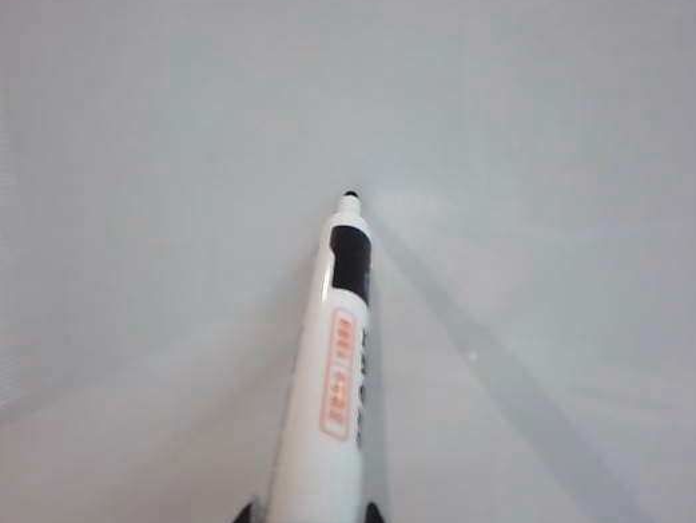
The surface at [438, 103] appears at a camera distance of 180 mm.
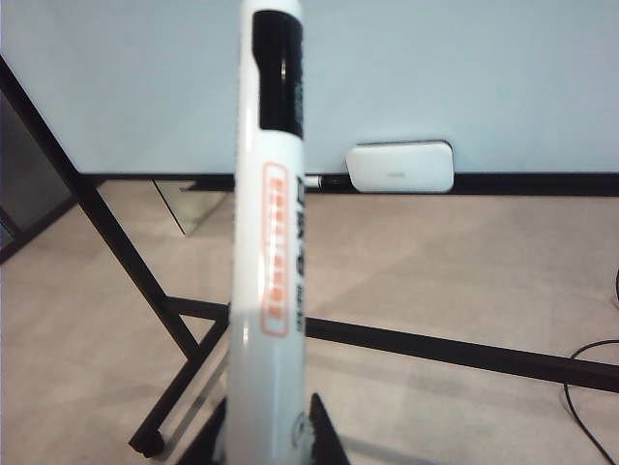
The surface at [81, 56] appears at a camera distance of 672 mm.
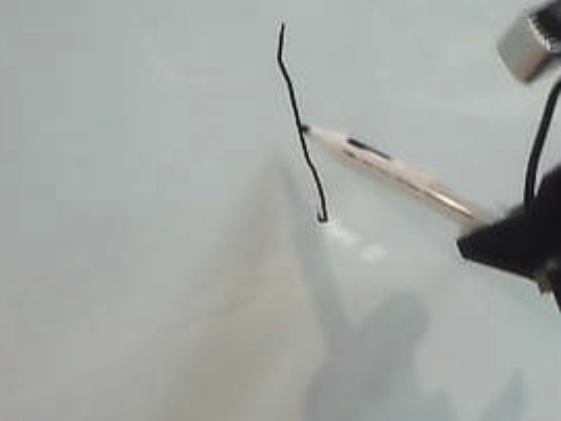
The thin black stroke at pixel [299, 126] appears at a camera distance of 538 mm.
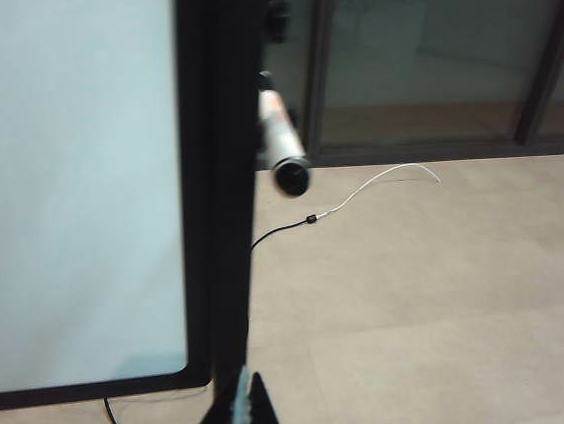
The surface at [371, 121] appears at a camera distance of 1987 mm.
